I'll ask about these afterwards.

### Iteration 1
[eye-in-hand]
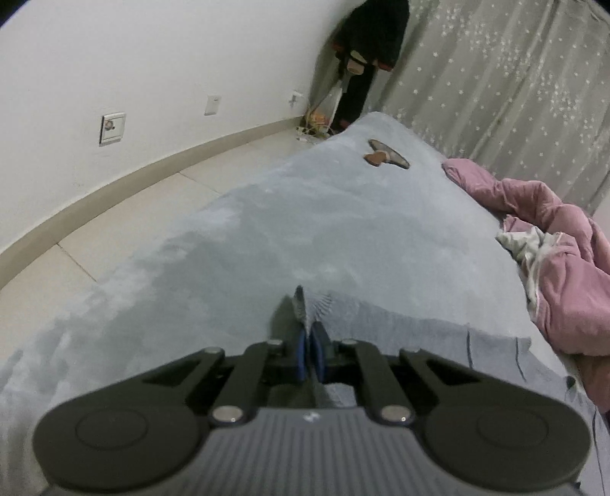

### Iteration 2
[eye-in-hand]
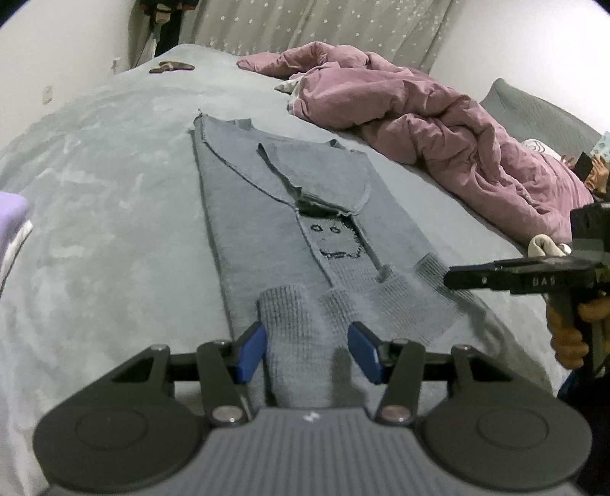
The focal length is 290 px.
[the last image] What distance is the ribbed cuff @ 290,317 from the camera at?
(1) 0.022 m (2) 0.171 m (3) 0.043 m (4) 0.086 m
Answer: 2
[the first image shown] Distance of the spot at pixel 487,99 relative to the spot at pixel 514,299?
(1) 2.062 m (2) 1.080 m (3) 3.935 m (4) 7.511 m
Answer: 1
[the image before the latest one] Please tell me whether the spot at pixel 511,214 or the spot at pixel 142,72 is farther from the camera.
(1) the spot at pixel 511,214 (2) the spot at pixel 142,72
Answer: 1
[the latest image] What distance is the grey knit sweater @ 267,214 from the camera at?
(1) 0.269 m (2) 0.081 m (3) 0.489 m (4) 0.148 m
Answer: 1
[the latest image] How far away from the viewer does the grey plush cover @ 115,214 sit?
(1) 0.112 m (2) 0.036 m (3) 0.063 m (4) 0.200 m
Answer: 4
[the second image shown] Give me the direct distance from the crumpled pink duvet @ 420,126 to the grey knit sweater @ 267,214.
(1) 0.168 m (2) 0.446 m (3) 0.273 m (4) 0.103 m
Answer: 2
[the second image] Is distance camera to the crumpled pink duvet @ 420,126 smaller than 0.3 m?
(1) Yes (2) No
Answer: 2
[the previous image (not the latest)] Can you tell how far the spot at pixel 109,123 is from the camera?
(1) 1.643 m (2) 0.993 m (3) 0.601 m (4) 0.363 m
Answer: 3
